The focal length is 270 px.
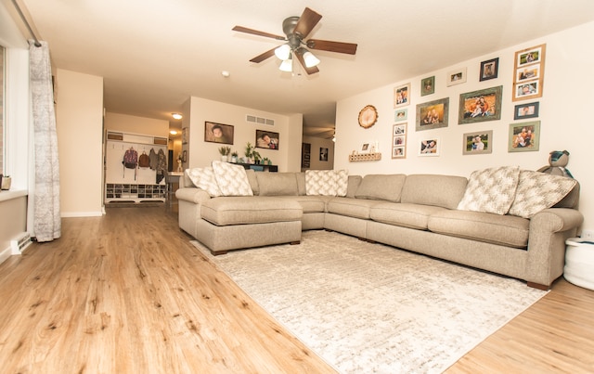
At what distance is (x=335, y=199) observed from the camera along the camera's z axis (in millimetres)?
3934

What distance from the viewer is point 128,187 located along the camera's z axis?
7477mm

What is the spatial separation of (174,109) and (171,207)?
2.37 meters

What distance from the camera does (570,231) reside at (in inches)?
87.7

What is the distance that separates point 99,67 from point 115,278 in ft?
12.2

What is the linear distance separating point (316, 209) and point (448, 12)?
263 cm

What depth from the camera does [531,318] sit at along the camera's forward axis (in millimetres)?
1527

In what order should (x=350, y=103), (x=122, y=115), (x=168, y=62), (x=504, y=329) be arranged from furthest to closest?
(x=122, y=115) → (x=350, y=103) → (x=168, y=62) → (x=504, y=329)

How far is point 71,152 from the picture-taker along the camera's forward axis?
444 centimetres

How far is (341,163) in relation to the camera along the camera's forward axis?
5383 mm

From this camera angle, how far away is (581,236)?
8.50 ft

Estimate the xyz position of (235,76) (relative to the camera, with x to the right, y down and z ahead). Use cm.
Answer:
(-99, -177, 427)

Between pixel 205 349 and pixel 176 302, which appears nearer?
pixel 205 349

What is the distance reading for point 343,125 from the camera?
5352 millimetres

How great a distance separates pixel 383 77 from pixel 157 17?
3108 mm

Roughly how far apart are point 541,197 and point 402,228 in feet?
3.87

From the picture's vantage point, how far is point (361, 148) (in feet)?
16.2

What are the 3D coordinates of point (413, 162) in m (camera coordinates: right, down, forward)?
(1.78, -0.37, 4.09)

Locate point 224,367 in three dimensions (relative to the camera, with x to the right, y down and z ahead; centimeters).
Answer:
(-28, 70, 104)

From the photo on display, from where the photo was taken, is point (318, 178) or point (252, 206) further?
point (318, 178)

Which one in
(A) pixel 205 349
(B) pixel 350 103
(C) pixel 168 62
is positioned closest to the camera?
(A) pixel 205 349

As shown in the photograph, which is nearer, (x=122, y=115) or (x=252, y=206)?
(x=252, y=206)

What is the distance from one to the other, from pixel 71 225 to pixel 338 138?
464 cm
